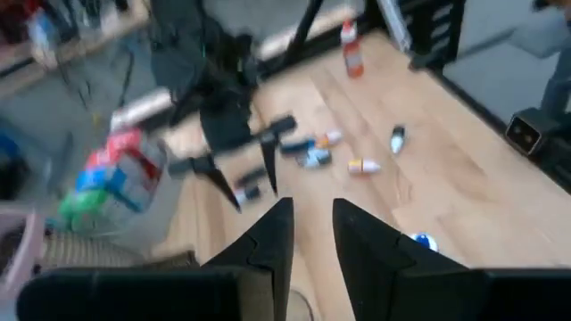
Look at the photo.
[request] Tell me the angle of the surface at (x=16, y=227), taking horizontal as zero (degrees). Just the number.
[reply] 81
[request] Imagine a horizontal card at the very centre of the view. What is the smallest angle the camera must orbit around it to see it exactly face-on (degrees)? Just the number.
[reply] 43
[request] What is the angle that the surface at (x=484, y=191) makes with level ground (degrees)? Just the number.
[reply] 0
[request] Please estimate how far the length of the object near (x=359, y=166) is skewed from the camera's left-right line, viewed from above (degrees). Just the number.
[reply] 9
